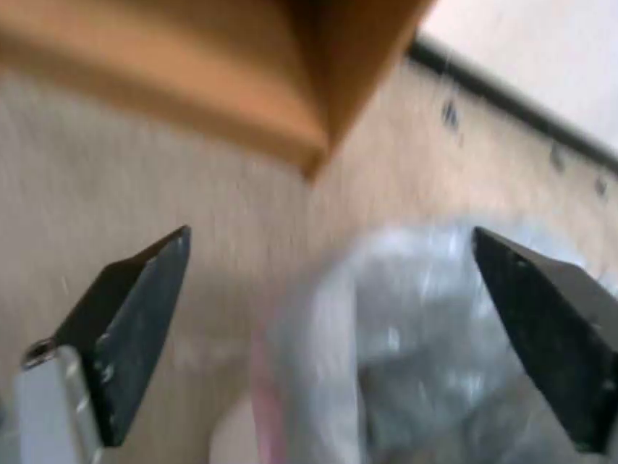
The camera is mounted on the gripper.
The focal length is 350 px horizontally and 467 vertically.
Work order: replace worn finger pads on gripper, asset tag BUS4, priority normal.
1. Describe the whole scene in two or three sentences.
A gripper with two dark fingers is held open over a beige, speckled surface. Below it is a container lined with a translucent plastic bag, and the corner of an orange-brown piece that looks like furniture juts in from the top. The picture is quite blurry.
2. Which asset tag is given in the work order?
BUS4
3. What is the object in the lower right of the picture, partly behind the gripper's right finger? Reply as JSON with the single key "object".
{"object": "bin lined with a translucent plastic bag"}
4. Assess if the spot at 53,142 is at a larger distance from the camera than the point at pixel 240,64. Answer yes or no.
No.
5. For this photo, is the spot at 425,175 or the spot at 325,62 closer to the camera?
The spot at 325,62.
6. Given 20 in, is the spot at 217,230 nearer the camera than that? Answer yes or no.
Yes.
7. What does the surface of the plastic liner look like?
Wrinkled, with shiny highlights
